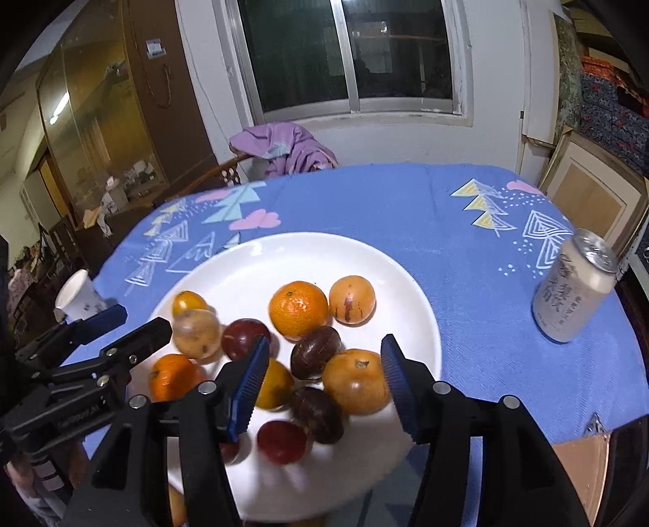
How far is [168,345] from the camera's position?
0.671 feet

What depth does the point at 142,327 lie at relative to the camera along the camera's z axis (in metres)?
0.118

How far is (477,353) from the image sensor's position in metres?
0.171

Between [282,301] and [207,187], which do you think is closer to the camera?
[282,301]

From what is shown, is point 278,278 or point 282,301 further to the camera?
point 278,278

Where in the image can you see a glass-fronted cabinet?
(102, 122)

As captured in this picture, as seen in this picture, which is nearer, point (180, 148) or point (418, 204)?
point (418, 204)

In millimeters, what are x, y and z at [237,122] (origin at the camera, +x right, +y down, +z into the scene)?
(-475, -824, 1088)

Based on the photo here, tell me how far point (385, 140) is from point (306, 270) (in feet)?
3.581

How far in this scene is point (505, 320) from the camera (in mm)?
184

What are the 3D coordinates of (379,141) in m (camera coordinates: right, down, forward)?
(0.262, -0.662, 1.075)

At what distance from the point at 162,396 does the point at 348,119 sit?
50.10 inches

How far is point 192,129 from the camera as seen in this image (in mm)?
1006

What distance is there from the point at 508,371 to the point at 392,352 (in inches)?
5.41

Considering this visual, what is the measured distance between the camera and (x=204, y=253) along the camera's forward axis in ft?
1.093

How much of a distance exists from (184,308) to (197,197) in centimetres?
40.0

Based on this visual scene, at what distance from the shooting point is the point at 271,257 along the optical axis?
263 millimetres

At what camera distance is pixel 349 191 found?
1.237ft
